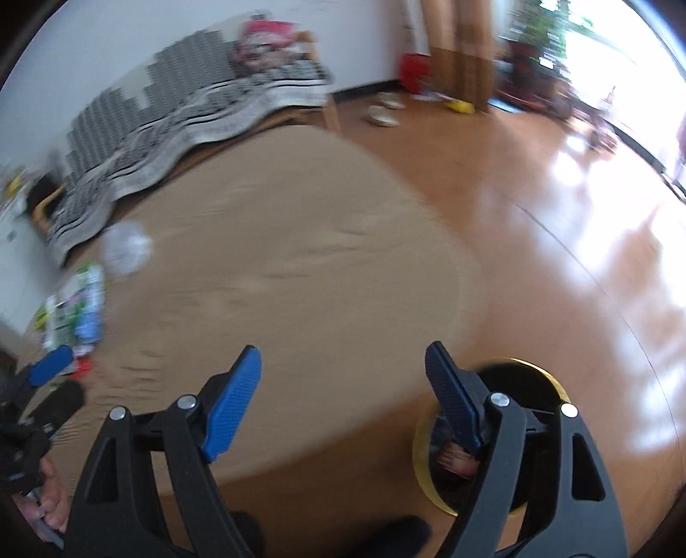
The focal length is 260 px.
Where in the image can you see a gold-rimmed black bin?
(541, 459)

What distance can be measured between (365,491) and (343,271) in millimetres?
519

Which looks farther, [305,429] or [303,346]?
[303,346]

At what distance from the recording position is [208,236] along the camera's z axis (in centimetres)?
29.1

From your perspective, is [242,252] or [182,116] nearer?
[242,252]

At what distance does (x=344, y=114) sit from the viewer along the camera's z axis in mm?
1529

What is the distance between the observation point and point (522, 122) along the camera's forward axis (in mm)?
1248

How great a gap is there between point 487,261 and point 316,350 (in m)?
0.70

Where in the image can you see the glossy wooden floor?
(579,258)

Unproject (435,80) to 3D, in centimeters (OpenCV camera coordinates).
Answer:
(70.1, -154.2, 149.7)

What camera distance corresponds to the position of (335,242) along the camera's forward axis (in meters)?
0.24

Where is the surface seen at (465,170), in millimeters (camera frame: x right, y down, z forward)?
(527, -479, 982)

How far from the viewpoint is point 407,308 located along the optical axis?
0.19 meters

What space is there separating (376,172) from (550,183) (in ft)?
3.67

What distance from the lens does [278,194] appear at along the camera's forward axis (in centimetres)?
30.8

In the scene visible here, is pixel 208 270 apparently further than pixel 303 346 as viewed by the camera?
Yes

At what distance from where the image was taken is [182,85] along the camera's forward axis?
963 mm

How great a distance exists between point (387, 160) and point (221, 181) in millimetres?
921

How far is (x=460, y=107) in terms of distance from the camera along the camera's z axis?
1317mm
